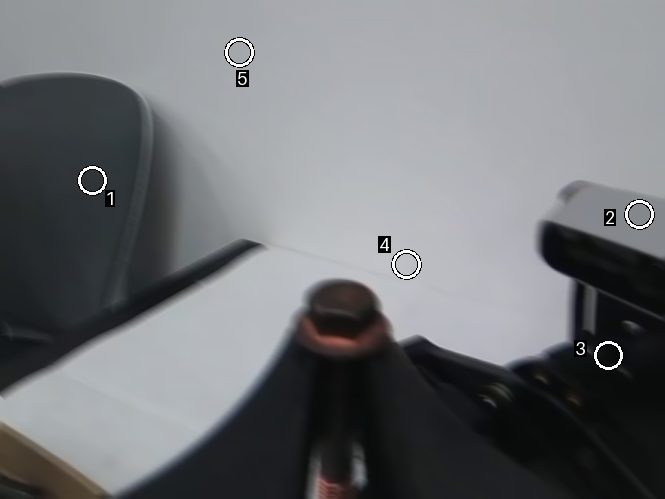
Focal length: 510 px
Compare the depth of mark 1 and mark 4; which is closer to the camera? mark 4
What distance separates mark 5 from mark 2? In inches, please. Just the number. 27.7
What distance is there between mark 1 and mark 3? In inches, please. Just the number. 34.1
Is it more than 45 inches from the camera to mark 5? No.
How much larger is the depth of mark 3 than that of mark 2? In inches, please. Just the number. 1.0
